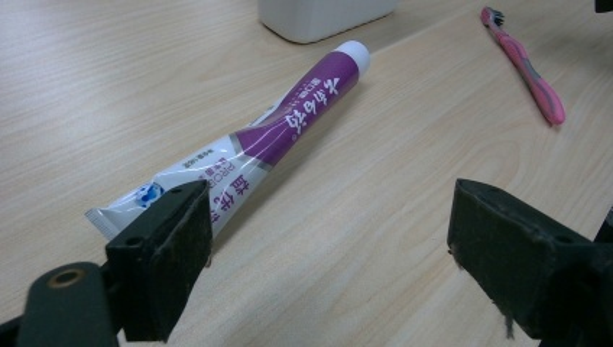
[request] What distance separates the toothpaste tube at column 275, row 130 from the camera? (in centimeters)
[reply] ~16.2 cm
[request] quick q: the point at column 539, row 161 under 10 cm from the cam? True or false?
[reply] False
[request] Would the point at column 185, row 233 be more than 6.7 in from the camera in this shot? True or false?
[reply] False
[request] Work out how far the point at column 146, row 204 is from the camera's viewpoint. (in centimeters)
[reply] ~11.6 cm
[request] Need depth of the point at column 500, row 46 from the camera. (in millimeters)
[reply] ~306 mm
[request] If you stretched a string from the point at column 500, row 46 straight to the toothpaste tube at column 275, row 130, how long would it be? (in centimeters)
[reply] ~27.3 cm
